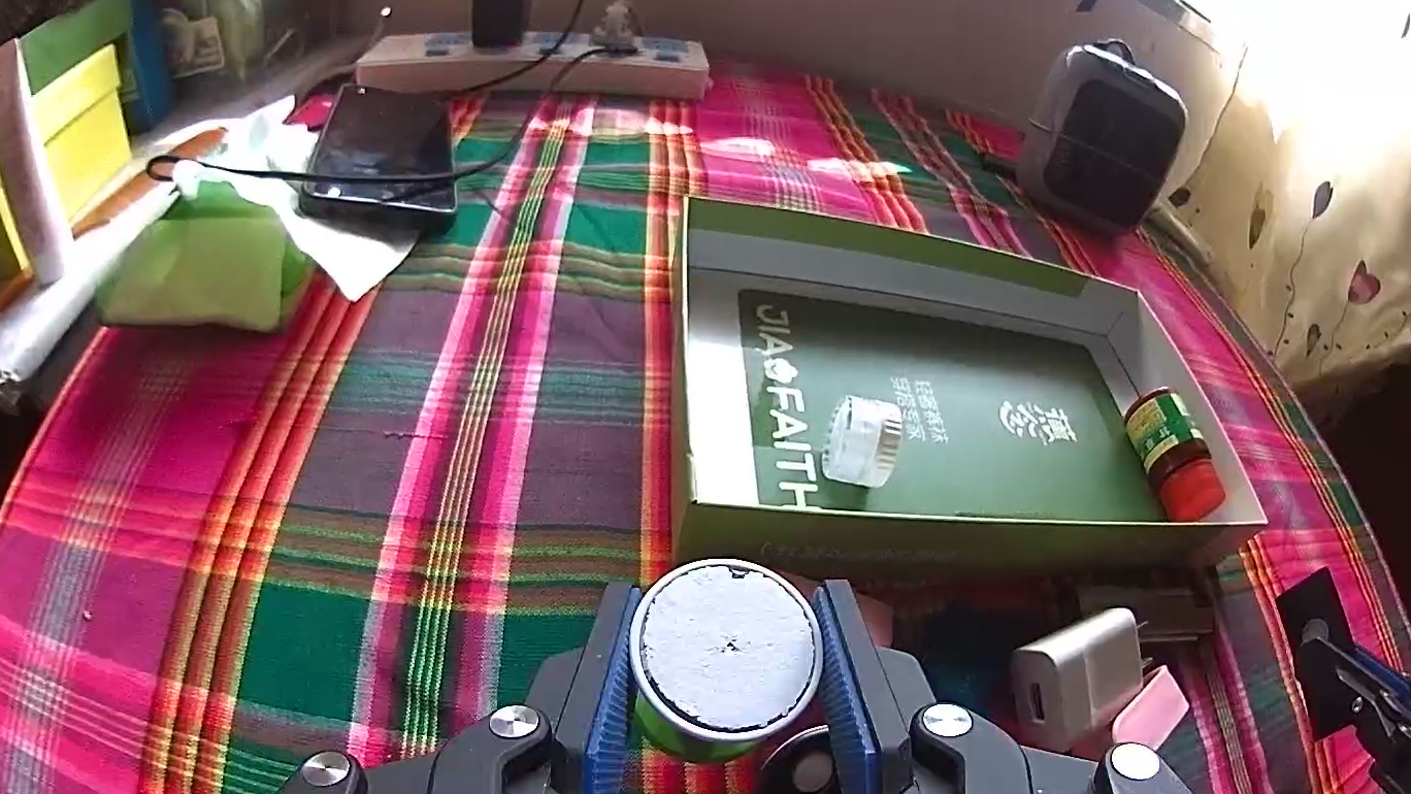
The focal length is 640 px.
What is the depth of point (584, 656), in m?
0.093
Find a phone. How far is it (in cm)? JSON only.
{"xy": [383, 146], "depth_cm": 26.6}
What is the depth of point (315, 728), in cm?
12.7
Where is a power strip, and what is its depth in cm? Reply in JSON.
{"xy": [635, 75], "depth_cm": 38.8}
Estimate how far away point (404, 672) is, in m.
0.143
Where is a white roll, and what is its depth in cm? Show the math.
Position in the image: (863, 439)
Endpoints: (852, 483), (873, 399)
Apparent span = sqrt((873 - 852)^2 + (483 - 399)^2) = 87 px
Actual span: about 2.7 cm
Distance from the camera = focal length * actual span / apparent span = 640 * 2.7 / 87 = 19.9 cm
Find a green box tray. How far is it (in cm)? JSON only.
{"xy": [930, 534], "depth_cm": 16.5}
